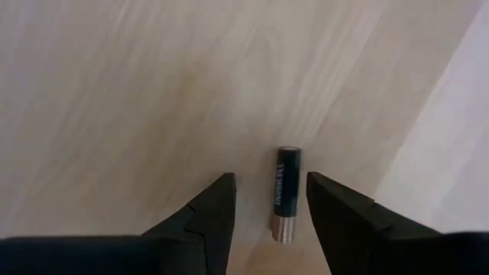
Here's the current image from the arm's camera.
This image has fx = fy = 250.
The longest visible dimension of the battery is 4.0 cm.
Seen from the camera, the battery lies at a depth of 9.6 cm.
